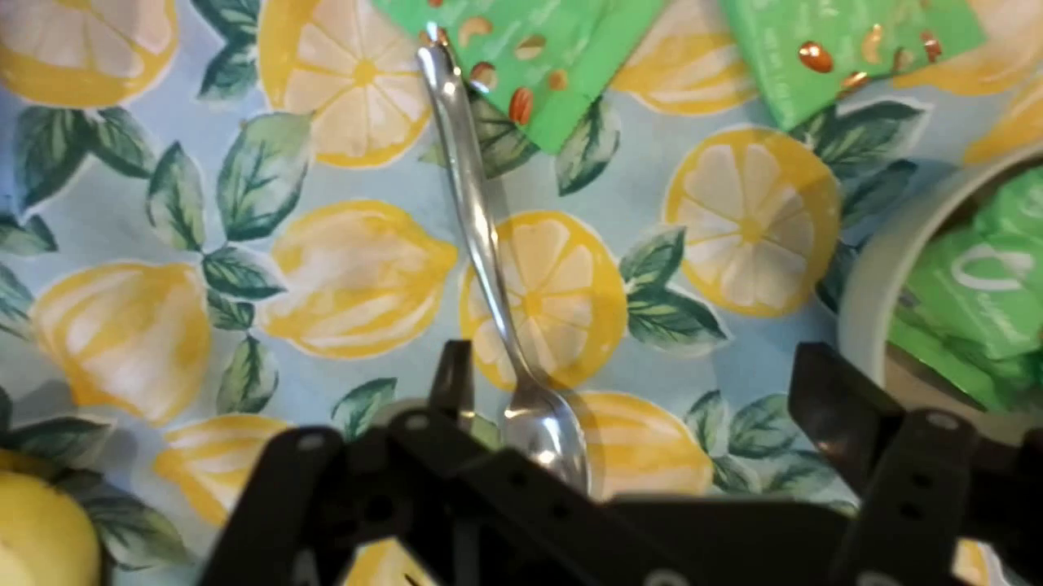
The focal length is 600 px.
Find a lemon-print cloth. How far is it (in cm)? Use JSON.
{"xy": [240, 291], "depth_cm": 25.5}
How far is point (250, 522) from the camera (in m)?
0.088
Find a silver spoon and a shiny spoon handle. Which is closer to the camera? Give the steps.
Silver spoon: at (541, 430), depth ~ 26.6 cm
Shiny spoon handle: at (440, 67), depth ~ 23.4 cm
Depths: 23.4 < 26.6
Closer: shiny spoon handle
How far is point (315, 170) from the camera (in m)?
0.245
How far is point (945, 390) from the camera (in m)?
0.250
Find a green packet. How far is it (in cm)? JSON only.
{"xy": [820, 45], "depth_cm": 22.2}
